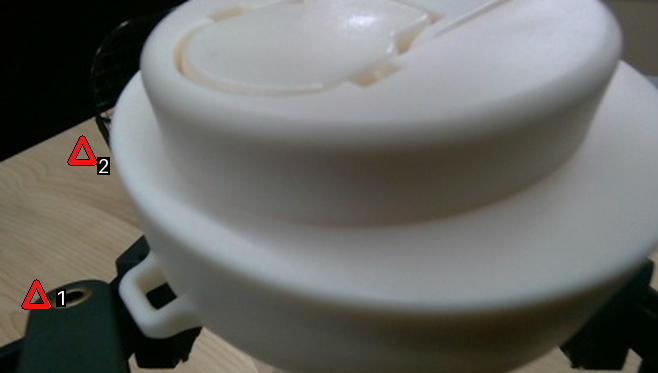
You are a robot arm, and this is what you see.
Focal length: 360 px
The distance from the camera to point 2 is 0.466 m.
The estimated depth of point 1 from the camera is 0.293 m.
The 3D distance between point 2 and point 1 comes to 0.235 m.
